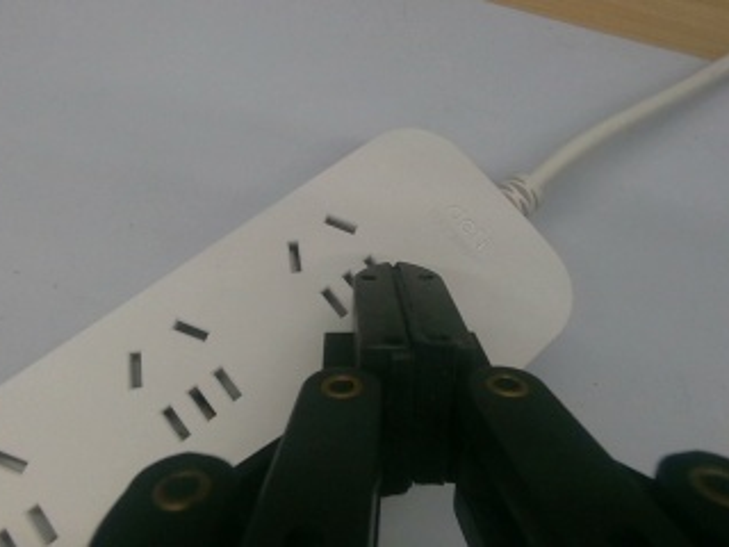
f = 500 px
<question>Depth reading at the power strip near 233,352?</question>
<answer>around 11 centimeters</answer>
<question>When you look at this photo, can you tell me which of the two, the spot at 28,475 or the spot at 639,368, is positioned farther away from the camera that took it?</question>
<answer>the spot at 639,368</answer>
<question>distance from camera to the spot at 340,377?</question>
<answer>around 7 centimeters</answer>
<question>Quick sanity check: the spot at 258,425 more than 4.6 centimeters out from the camera?</question>
<answer>yep</answer>
<question>Camera-to-spot at 677,247 range?</question>
<answer>around 18 centimeters</answer>
<question>What's the camera's distance to the spot at 620,49?</question>
<answer>around 21 centimeters</answer>
<question>What's the 3D distance the power strip near 233,352 to the spot at 340,377?</question>
<answer>around 5 centimeters</answer>
